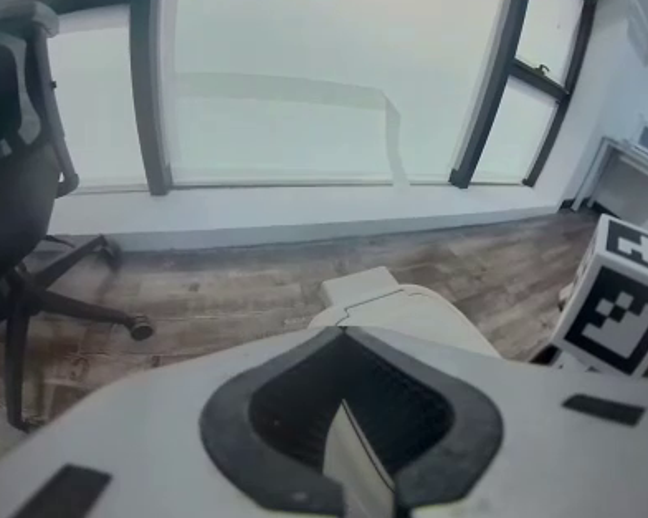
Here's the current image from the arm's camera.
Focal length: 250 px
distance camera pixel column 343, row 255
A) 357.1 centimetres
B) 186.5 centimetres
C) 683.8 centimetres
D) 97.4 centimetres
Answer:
D)
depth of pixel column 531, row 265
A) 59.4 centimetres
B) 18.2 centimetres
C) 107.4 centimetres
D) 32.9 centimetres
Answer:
C)
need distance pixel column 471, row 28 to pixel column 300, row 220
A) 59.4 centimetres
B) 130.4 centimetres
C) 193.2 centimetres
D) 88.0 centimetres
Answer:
B)
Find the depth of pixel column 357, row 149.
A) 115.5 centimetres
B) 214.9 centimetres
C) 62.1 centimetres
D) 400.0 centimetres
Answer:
A)
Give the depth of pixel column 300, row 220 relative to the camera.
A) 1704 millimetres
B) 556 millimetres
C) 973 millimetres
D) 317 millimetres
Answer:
C)
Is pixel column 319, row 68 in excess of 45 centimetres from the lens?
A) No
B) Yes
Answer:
B)
